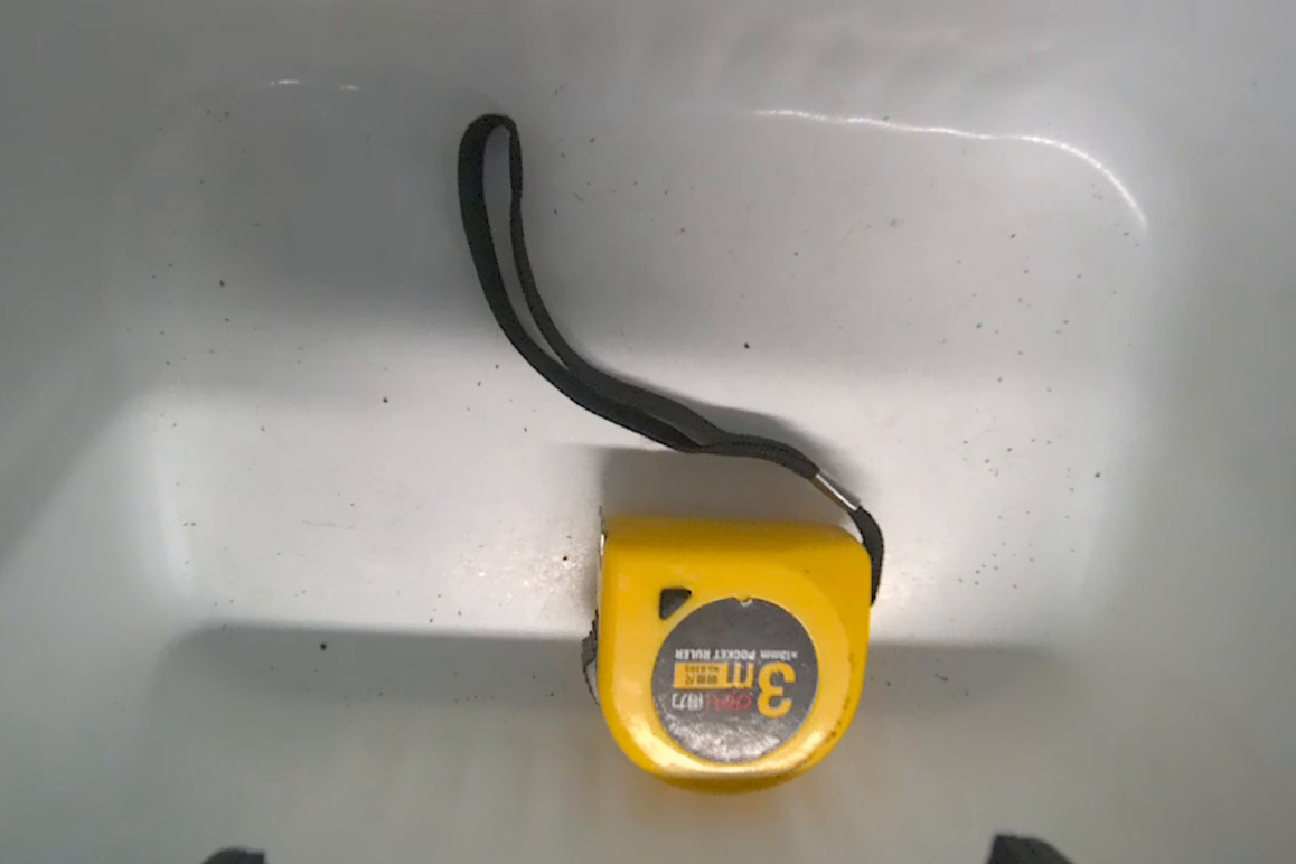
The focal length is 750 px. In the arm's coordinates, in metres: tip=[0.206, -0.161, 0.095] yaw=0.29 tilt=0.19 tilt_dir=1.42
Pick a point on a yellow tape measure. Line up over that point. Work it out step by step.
Yellow tape measure: pixel (734, 651)
Spot straight below the gripper: (602, 600)
Error right in the picture ≈ 0.027 m
Error up in the picture ≈ -0.011 m
Picture right, in the arm's axes = (cos(yaw), sin(yaw)) = (cos(0.29), sin(0.29)) = (0.958, 0.286)
Picture up, in the arm's axes = (-sin(yaw), cos(yaw)) = (-0.286, 0.958)
Move = error right · picture right + error up · picture up = 0.027 · (0.958, 0.286) + (-0.011) · (-0.286, 0.958) = (0.029, -0.003) m
Goal = tip + move = (0.206, -0.161) + (0.029, -0.003) = (0.235, -0.164) m
Length of the move = √(0.029² + (-0.003)²) = 0.029 m
Lined up before the move (within 0.02 m)? 0.029 ≥ 0.02, so no
